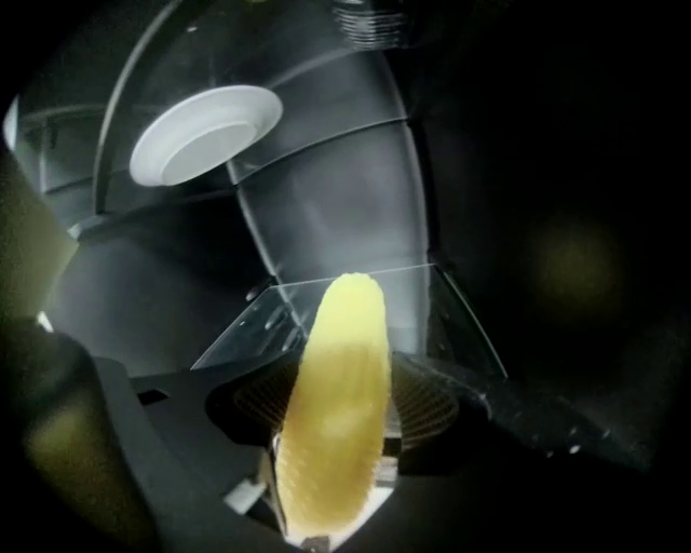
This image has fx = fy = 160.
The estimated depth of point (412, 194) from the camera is 20cm.
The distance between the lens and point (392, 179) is 20cm.
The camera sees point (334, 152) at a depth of 20cm.
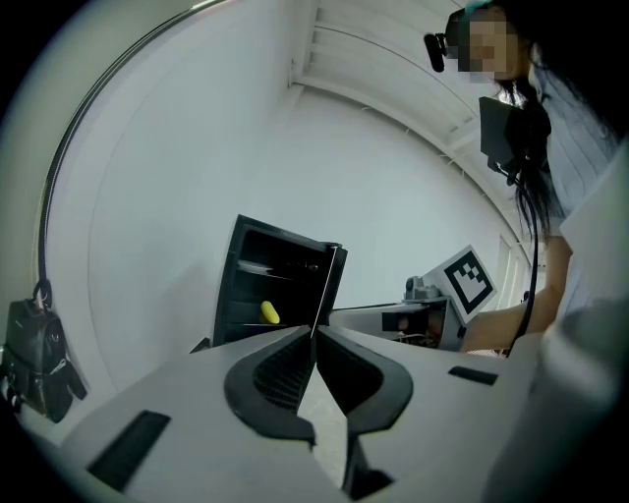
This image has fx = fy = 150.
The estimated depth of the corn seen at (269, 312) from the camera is 62cm.
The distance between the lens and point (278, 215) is 117cm.
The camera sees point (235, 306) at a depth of 69cm.
